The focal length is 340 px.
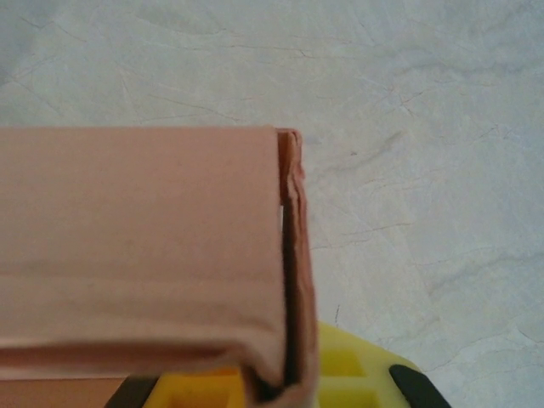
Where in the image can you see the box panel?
[136,238]

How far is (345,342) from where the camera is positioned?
71 millimetres

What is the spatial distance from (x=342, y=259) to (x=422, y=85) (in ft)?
0.497

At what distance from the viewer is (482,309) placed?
11.07 inches

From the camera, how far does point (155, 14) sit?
0.660 ft

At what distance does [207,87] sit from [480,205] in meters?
0.241

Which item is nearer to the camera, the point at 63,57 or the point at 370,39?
the point at 63,57

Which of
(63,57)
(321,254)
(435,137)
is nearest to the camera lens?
(63,57)

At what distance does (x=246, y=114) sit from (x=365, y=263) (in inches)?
5.38

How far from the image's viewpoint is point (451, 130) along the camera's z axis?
27.1 centimetres

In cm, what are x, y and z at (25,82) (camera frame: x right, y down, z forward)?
(-13.3, -6.7, 18.1)

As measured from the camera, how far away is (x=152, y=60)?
0.201m

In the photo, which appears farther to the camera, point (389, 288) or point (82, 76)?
point (389, 288)

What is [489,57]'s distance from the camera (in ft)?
0.930

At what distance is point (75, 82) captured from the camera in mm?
188

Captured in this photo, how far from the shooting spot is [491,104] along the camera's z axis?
28.4cm

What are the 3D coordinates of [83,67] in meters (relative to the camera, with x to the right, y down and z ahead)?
(-0.105, -0.079, 0.189)

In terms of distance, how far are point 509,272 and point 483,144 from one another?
0.115 meters
